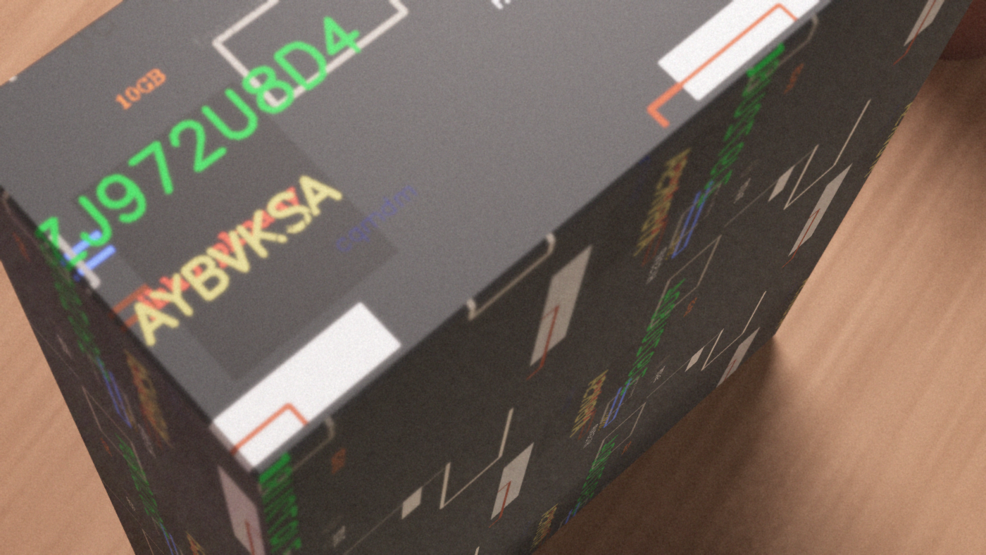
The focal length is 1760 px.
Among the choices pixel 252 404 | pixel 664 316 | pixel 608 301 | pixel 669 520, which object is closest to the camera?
pixel 252 404

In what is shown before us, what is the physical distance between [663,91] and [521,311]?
3.5cm

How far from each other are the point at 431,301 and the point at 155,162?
0.127ft

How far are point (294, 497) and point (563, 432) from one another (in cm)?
11.5

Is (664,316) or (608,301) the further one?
(664,316)

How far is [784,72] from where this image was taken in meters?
0.243

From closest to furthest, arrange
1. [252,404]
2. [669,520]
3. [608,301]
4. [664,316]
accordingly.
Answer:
[252,404] < [608,301] < [664,316] < [669,520]

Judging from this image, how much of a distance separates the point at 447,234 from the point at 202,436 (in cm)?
3.9

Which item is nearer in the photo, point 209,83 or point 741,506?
point 209,83

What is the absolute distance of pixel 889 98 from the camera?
319 millimetres

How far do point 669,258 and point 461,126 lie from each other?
0.219 ft

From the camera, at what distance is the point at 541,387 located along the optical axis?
0.282m

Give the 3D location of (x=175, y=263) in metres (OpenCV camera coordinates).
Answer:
(-0.039, -0.002, 0.214)

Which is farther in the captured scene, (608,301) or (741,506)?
(741,506)

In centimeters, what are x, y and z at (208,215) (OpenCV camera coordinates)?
(-3.5, -0.8, 21.7)

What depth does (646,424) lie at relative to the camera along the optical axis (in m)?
0.402

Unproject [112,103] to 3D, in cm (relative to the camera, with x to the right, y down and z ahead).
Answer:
(-4.8, -2.2, 22.2)

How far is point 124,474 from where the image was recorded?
0.316m

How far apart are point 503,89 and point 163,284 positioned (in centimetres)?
5.0

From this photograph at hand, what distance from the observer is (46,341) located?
279 mm

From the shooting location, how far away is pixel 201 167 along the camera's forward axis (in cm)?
22.0

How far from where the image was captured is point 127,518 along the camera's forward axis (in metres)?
0.368

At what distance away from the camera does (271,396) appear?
0.208 meters
